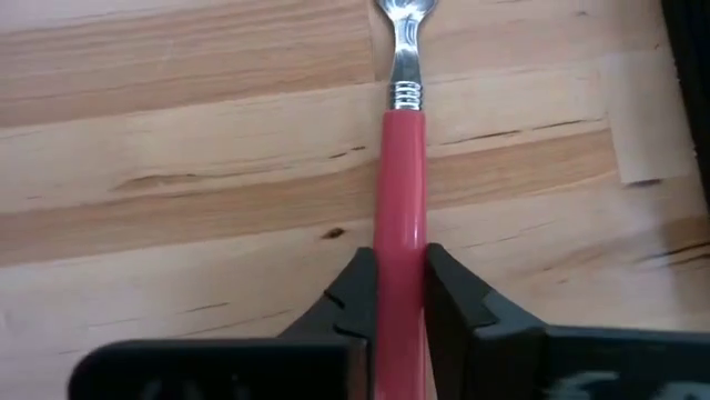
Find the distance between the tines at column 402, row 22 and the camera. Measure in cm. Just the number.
11.2

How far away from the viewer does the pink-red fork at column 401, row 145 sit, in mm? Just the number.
104

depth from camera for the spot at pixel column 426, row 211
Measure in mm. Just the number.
110

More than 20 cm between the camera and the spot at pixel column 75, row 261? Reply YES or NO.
NO

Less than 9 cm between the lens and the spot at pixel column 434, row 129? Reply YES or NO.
NO

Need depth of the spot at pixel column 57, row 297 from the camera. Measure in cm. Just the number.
10.3

